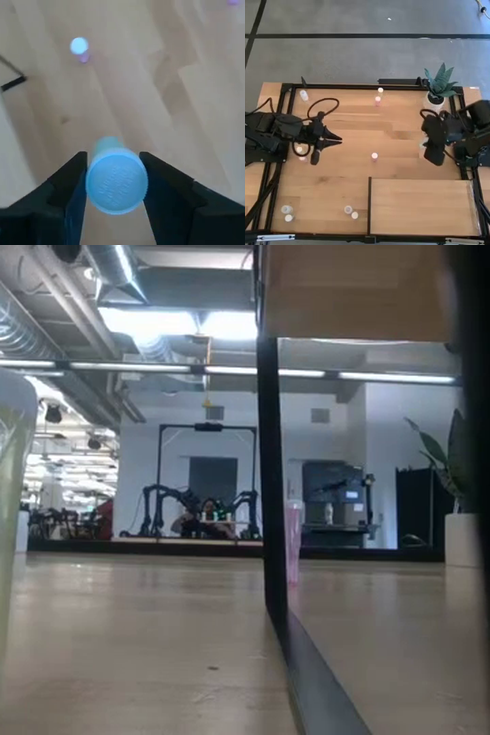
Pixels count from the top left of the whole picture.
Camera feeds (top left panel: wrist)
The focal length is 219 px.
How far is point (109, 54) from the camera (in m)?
0.413
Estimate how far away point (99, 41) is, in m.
0.416
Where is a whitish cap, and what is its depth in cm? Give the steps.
Pixel: (115, 183)
Opposite edges: (101, 152), (131, 210)
Size in the image = sqrt((131 - 101)**2 + (210 - 152)**2) = 65 px
Real size ~ 2.6 cm
Distance from the camera = focal length * real size / size in the image = 219 * 2.6 / 65 = 8.8 cm
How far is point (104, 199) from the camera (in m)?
0.084
